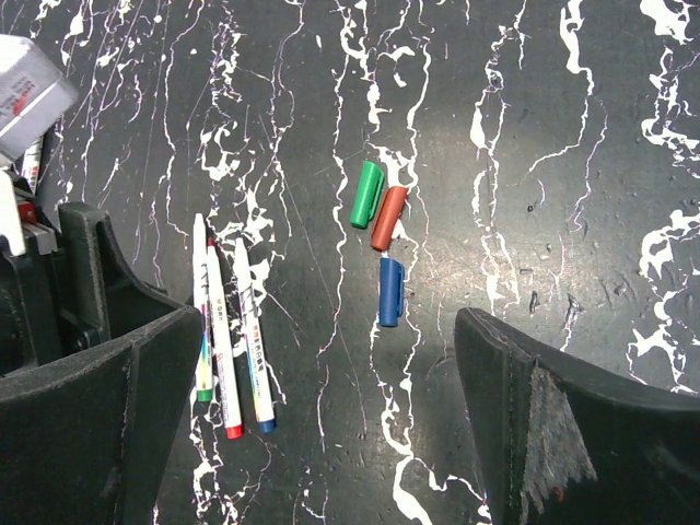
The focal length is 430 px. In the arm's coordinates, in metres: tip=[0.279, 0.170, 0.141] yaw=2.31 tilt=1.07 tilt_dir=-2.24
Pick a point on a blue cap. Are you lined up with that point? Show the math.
Blue cap: pixel (391, 291)
Where the gripper would land if it went straight down: (385, 324)
Error right in the picture ≈ 0.003 m
Error up in the picture ≈ 0.020 m
Picture right, in the arm's axes = (cos(yaw), sin(yaw)) = (cos(2.31), sin(2.31)) = (-0.674, 0.739)
Picture up, in the arm's axes = (-sin(yaw), cos(yaw)) = (-0.739, -0.674)
Move = error right × picture right + error up × picture up = 0.003 × (-0.674, 0.739) + 0.020 × (-0.739, -0.674) = (-0.017, -0.011) m
Goal = tip + move = (0.279, 0.170) + (-0.017, -0.011) = (0.262, 0.159) m
Distance to move = √((-0.017)² + (-0.011)²) = 0.02025 m
Lined up (within 0.02 m)? 0.02025 ≥ 0.02, so no
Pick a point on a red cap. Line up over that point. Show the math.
Red cap: pixel (386, 217)
Where the gripper would land if it went straight down: (385, 324)
Error right in the picture ≈ 0.002 m
Error up in the picture ≈ 0.066 m
Picture right, in the arm's axes = (cos(yaw), sin(yaw)) = (cos(2.31), sin(2.31)) = (-0.674, 0.739)
Picture up, in the arm's axes = (-sin(yaw), cos(yaw)) = (-0.739, -0.674)
Move = error right × picture right + error up × picture up = 0.002 × (-0.674, 0.739) + 0.066 × (-0.739, -0.674) = (-0.050, -0.043) m
Goal = tip + move = (0.279, 0.170) + (-0.050, -0.043) = (0.229, 0.127) m
Distance to move = √((-0.050)² + (-0.043)²) = 0.066 m
Already lined up (within 0.02 m)? 0.066 ≥ 0.02, so no
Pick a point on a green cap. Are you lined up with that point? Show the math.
Green cap: pixel (368, 194)
Where the gripper would land if it went straight down: (385, 324)
Error right in the picture ≈ -0.010 m
Error up in the picture ≈ 0.082 m
Picture right, in the arm's axes = (cos(yaw), sin(yaw)) = (cos(2.31), sin(2.31)) = (-0.674, 0.739)
Picture up, in the arm's axes = (-sin(yaw), cos(yaw)) = (-0.739, -0.674)
Move = error right × picture right + error up × picture up = -0.010 × (-0.674, 0.739) + 0.082 × (-0.739, -0.674) = (-0.054, -0.063) m
Goal = tip + move = (0.279, 0.170) + (-0.054, -0.063) = (0.225, 0.107) m
Distance to move = √((-0.054)² + (-0.063)²) = 0.083 m
Lined up (within 0.02 m)? 0.083 ≥ 0.02, so no
